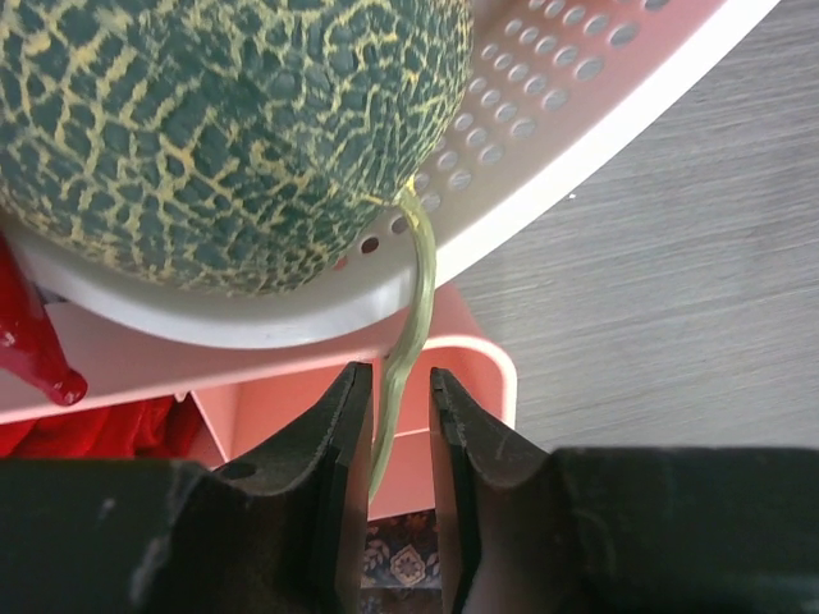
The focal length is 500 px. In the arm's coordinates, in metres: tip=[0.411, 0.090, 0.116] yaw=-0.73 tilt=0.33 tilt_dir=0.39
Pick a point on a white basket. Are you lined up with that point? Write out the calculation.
White basket: pixel (602, 115)
Where the gripper would land: (397, 361)
Offset right in the image ≈ 0.055 m
Offset up in the image ≈ 0.069 m
Image right, in the arm's axes = (cos(yaw), sin(yaw)) = (cos(-0.73), sin(-0.73)) = (0.745, -0.667)
Image up, in the arm's axes = (-sin(yaw), cos(yaw)) = (0.667, 0.745)
Move = offset right · image right + offset up · image up = 0.055 · (0.745, -0.667) + 0.069 · (0.667, 0.745) = (0.087, 0.015) m
Goal = tip + move = (0.411, 0.090) + (0.087, 0.015) = (0.498, 0.105) m
Distance to move = √(0.087² + 0.015²) = 0.088 m
Lined up (within 0.02 m)? 0.088 ≥ 0.02, so no
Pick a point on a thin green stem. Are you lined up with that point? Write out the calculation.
Thin green stem: pixel (421, 303)
Where the gripper would land: (397, 361)
Offset right in the image ≈ 0.007 m
Offset up in the image ≈ 0.020 m
Image right, in the arm's axes = (cos(yaw), sin(yaw)) = (cos(-0.73), sin(-0.73)) = (0.745, -0.667)
Image up, in the arm's axes = (-sin(yaw), cos(yaw)) = (0.667, 0.745)
Move = offset right · image right + offset up · image up = 0.007 · (0.745, -0.667) + 0.020 · (0.667, 0.745) = (0.019, 0.010) m
Goal = tip + move = (0.411, 0.090) + (0.019, 0.010) = (0.430, 0.100) m
Distance to move = √(0.019² + 0.010²) = 0.021 m
Lined up (within 0.02 m)? 0.021 ≥ 0.02, so no
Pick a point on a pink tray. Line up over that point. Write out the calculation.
Pink tray: pixel (480, 384)
Where the gripper would land: (397, 361)
Offset right in the image ≈ 0.041 m
Offset up in the image ≈ -0.049 m
Image right, in the arm's axes = (cos(yaw), sin(yaw)) = (cos(-0.73), sin(-0.73)) = (0.745, -0.667)
Image up, in the arm's axes = (-sin(yaw), cos(yaw)) = (0.667, 0.745)
Move = offset right · image right + offset up · image up = 0.041 · (0.745, -0.667) + (-0.049) · (0.667, 0.745) = (-0.002, -0.064) m
Goal = tip + move = (0.411, 0.090) + (-0.002, -0.064) = (0.409, 0.026) m
Distance to move = √((-0.002)² + (-0.064)²) = 0.064 m
Lined up already (within 0.02 m)? 0.064 ≥ 0.02, so no
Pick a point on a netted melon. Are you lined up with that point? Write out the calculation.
Netted melon: pixel (218, 128)
Where the gripper would land: (397, 361)
Offset right in the image ≈ -0.031 m
Offset up in the image ≈ 0.080 m
Image right, in the arm's axes = (cos(yaw), sin(yaw)) = (cos(-0.73), sin(-0.73)) = (0.745, -0.667)
Image up, in the arm's axes = (-sin(yaw), cos(yaw)) = (0.667, 0.745)
Move = offset right · image right + offset up · image up = -0.031 · (0.745, -0.667) + 0.080 · (0.667, 0.745) = (0.030, 0.080) m
Goal = tip + move = (0.411, 0.090) + (0.030, 0.080) = (0.441, 0.170) m
Distance to move = √(0.030² + 0.080²) = 0.085 m
Lined up (within 0.02 m)? 0.085 ≥ 0.02, so no
